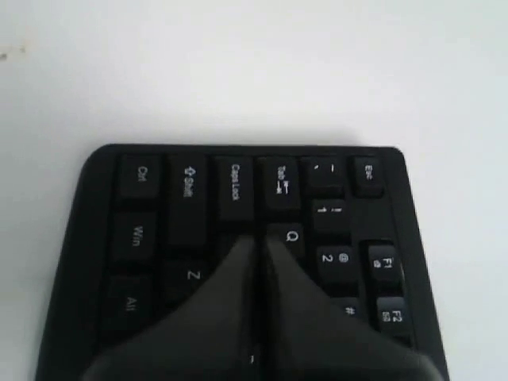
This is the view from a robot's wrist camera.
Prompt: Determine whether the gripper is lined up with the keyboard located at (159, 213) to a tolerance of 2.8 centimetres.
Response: no

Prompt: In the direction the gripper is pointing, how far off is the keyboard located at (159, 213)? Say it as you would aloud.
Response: four centimetres

